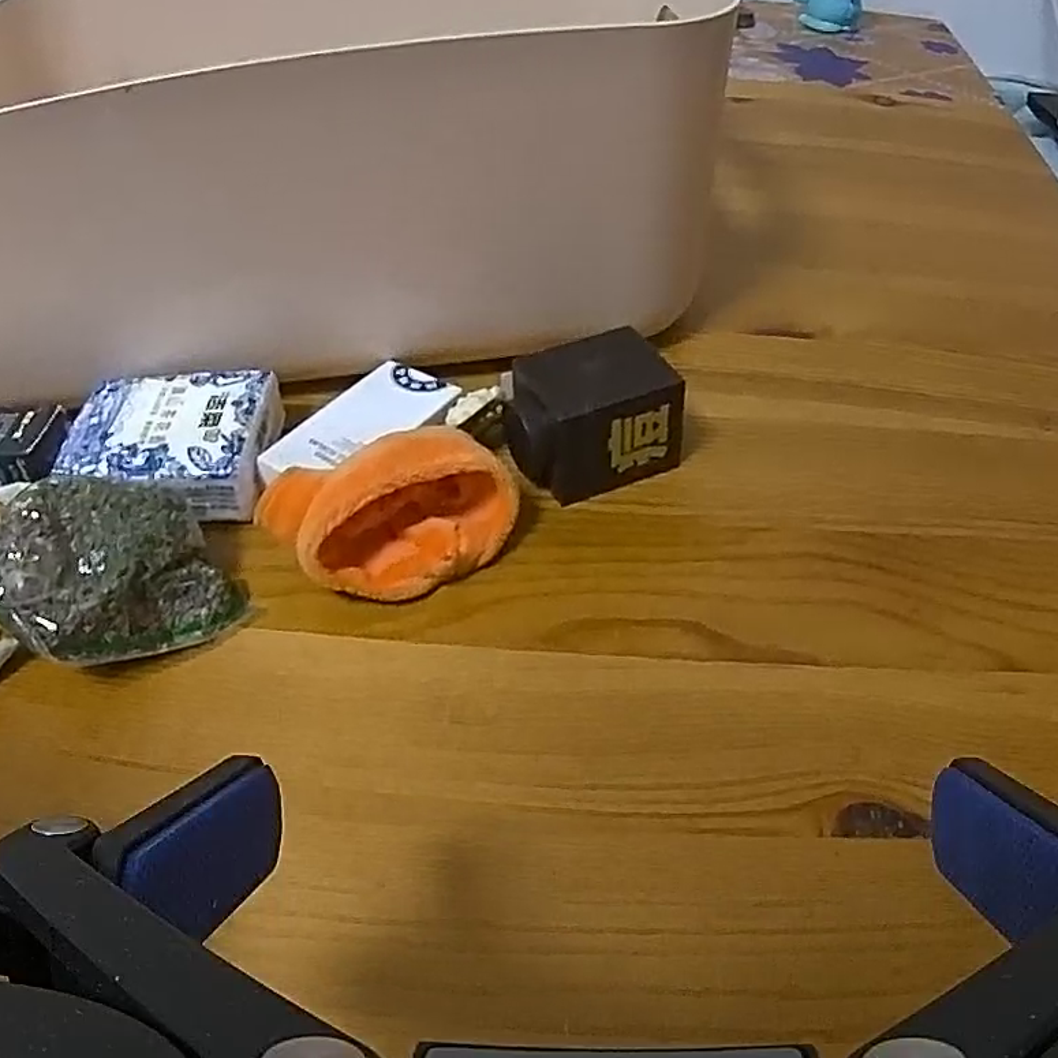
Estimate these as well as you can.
**Question:** i need the depth for the tissue box near x=183, y=432
I need it in cm.
**Answer:** 27.6 cm.

**Question:** In three-dimensional space, how far apart are the beige plastic bin near x=303, y=154 and the tissue box near x=183, y=432, in cm?
**Answer:** 8.6 cm.

**Question:** What does the orange scrunchie measure across, in cm?
**Answer:** 4.1 cm.

**Question:** Give an estimate of the overall length of the orange scrunchie. I need it in cm.
**Answer:** 6.1 cm.

